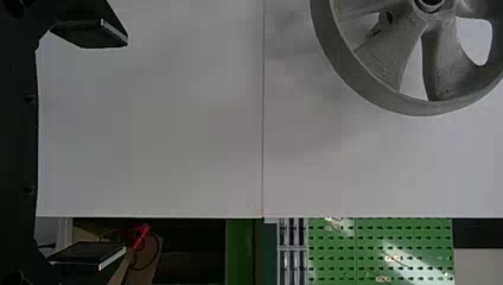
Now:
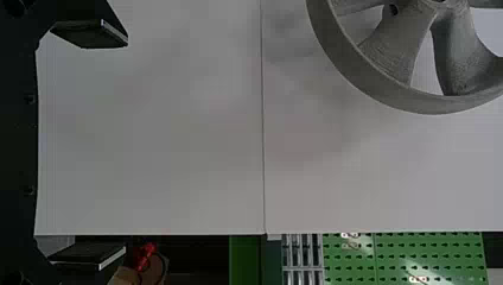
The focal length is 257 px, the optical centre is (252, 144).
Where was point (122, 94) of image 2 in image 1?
[129, 84]
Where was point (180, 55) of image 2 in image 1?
[186, 48]
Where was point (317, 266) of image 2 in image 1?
[302, 246]
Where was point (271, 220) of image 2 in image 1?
[268, 206]
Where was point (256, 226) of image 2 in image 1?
[254, 209]
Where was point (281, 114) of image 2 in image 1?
[281, 110]
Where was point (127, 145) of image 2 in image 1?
[135, 134]
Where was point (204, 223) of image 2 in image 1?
[207, 208]
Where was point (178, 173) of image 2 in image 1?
[184, 162]
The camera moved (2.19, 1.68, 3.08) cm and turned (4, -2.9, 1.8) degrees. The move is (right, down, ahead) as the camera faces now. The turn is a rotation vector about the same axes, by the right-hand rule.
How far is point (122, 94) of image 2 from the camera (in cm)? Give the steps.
Same point in image 1: (129, 84)
Lens distortion: small
Without the rotation = (129, 84) rotated by (-4, 2.9, -1.8) degrees = (145, 107)
Disparity in x = 145 - 122 = 23 px
Pixels from centre = 145 - 252 = -107 px
Depth = (focal length · move right - pixels from centre · move ahead) / disparity = (257 · 2.19 - (-107) · 3.08) / 23 = (562.83 - (-329.56)) / 23 = 892.39 / 23 = 38.8 cm
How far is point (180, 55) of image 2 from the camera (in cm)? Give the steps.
Same point in image 1: (186, 48)
Lens distortion: small
Without the rotation = (186, 48) rotated by (-4, 2.9, -1.8) degrees = (198, 71)
Disparity in x = 198 - 180 = 18 px
Pixels from centre = 198 - 252 = -54 px
Depth = (focal length · move right - pixels from centre · move ahead) / disparity = (257 · 2.19 - (-54) · 3.08) / 18 = (562.83 - (-166.32)) / 18 = 729.15 / 18 = 40.5 cm
